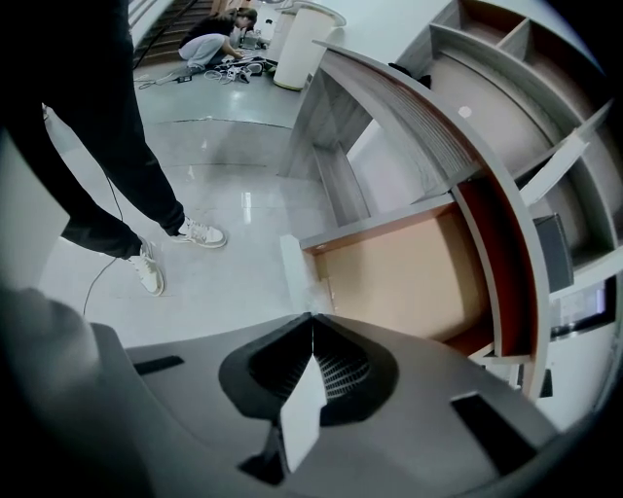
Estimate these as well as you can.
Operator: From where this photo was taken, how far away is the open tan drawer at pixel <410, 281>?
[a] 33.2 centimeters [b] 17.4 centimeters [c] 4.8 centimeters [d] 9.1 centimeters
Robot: [b]
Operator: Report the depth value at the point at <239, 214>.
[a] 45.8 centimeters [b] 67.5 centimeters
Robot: [b]
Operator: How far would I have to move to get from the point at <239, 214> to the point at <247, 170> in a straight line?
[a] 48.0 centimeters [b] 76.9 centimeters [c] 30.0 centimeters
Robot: [c]
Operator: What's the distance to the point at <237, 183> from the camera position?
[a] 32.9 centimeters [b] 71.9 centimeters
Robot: [b]
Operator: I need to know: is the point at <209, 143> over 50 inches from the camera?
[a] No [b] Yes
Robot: [a]
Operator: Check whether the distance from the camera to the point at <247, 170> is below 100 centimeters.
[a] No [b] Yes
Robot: [b]
